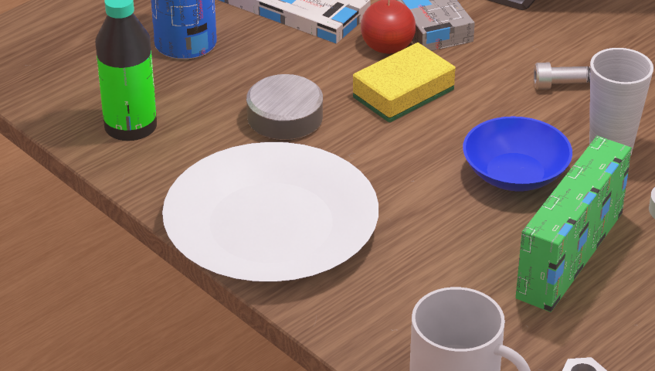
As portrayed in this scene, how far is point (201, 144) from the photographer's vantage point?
1849mm

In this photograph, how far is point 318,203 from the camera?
1763 millimetres

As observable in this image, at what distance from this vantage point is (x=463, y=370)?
1.508 metres

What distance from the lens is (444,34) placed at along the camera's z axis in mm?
1978

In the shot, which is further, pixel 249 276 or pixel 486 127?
pixel 486 127

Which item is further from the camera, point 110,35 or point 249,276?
point 110,35

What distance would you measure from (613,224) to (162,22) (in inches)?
22.69

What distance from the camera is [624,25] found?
79.84 inches

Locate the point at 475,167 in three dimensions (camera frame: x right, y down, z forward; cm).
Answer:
(15.5, -1.9, 176.3)

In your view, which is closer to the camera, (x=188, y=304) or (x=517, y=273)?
(x=517, y=273)

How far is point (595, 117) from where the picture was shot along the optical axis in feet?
5.882

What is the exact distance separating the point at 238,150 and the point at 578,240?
39.0 centimetres

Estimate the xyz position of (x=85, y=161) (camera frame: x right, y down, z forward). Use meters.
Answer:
(-0.263, -0.026, 1.825)

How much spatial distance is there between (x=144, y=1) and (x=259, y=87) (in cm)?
27.6

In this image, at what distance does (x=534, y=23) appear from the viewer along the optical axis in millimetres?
2032

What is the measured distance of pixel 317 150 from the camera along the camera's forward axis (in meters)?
1.804

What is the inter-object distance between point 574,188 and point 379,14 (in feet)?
1.325
